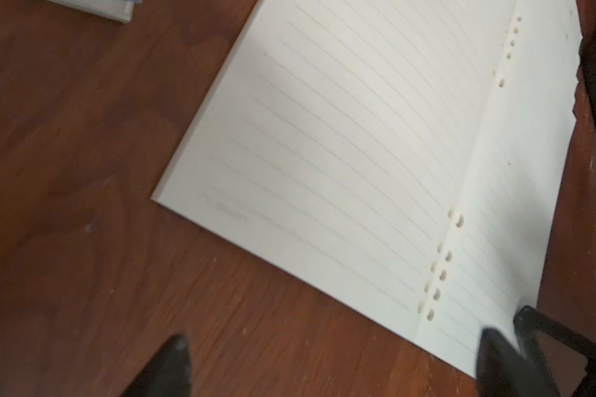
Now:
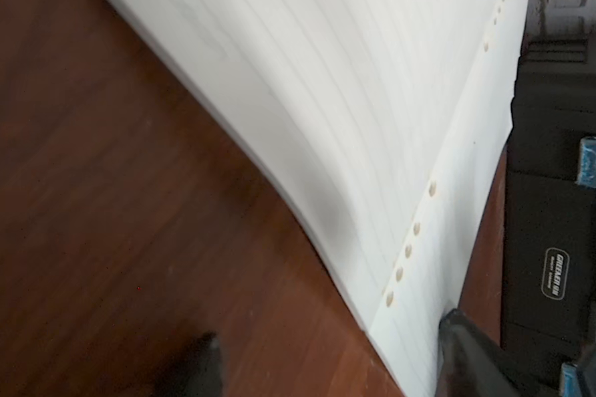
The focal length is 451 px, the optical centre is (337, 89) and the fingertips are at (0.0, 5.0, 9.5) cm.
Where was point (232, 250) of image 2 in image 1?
[282, 309]
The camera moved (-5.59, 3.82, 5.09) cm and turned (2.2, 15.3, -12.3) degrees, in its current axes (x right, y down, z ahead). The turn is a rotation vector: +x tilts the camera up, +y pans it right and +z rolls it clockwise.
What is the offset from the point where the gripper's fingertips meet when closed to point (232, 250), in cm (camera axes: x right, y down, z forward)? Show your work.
Match in image 1: (282, 309)
Lens distortion: small
With the camera's turn undone = (282, 309) rotated by (-2.2, -15.3, 12.3) degrees = (96, 319)
Disparity in x = 96 - 232 = -136 px
Pixels from centre = 96 - 337 = -241 px
Depth = (focal length * move right - pixels from centre * move ahead) / disparity = (451 * (-5.59) - (-241) * 5.09) / (-136) = (-2521.09 - (-1226.69)) / (-136) = -1294.4 / (-136) = 9.5 cm
Right of the camera: about -2.2 cm
Down from the camera: about 3.2 cm
From the fingertips = (right, down, depth) - fingertips = (-2.2, 3.2, 9.5) - (0.0, 5.0, 9.5) = (-2.2, -1.8, 0.0) cm
Would closing now pinch that exact spot? maybe
